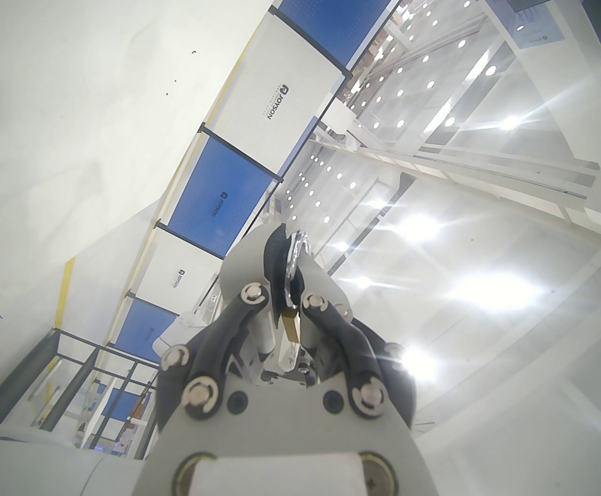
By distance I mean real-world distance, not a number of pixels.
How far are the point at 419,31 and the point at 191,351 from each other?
802.9cm

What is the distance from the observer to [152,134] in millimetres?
321

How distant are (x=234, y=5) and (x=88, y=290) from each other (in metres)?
2.714

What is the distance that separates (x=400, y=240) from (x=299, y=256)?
5.236 metres

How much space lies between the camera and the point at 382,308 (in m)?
4.691

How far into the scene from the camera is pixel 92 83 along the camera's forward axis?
165 mm

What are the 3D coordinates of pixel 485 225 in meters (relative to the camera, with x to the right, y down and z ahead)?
(3.509, -0.409, 3.919)

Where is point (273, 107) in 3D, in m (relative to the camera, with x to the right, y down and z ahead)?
(-0.214, -1.602, 2.532)

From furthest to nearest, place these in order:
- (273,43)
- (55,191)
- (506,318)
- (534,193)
1. (506,318)
2. (534,193)
3. (273,43)
4. (55,191)

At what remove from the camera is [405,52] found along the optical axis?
558.3 centimetres

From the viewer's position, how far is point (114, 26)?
0.485 ft

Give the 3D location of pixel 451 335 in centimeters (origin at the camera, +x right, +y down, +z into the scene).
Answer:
(284.6, 155.6, 387.9)

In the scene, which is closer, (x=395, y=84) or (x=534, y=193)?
(x=534, y=193)

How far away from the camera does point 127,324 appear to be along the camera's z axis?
147.16 inches

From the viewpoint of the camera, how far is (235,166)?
9.386 ft

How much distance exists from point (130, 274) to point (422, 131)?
612.2cm

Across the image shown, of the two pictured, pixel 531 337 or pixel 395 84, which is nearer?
pixel 531 337

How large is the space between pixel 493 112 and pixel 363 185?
2.921 m

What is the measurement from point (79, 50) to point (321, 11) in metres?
3.037

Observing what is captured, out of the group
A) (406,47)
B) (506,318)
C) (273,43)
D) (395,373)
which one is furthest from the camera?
(406,47)

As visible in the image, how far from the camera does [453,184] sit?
439.7cm

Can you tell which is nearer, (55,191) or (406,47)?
(55,191)

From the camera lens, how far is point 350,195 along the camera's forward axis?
618.9 centimetres
